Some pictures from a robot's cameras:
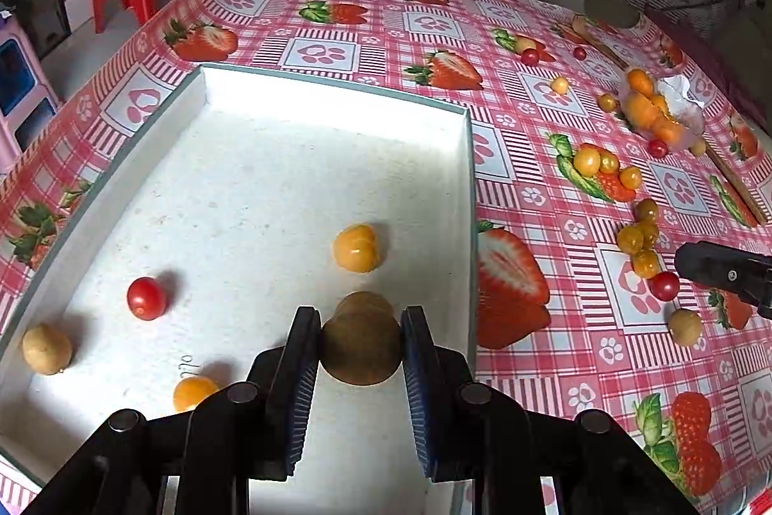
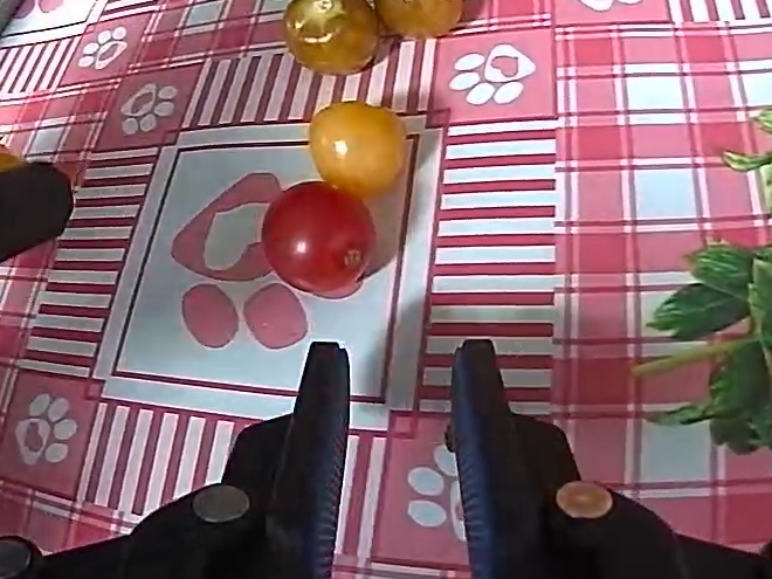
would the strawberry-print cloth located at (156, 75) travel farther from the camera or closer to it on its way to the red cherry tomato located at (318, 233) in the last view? closer
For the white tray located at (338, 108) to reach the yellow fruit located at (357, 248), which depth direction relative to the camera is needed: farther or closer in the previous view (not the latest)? closer
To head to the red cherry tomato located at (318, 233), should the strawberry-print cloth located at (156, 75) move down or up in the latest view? down
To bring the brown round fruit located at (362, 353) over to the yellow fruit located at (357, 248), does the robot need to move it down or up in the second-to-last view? up
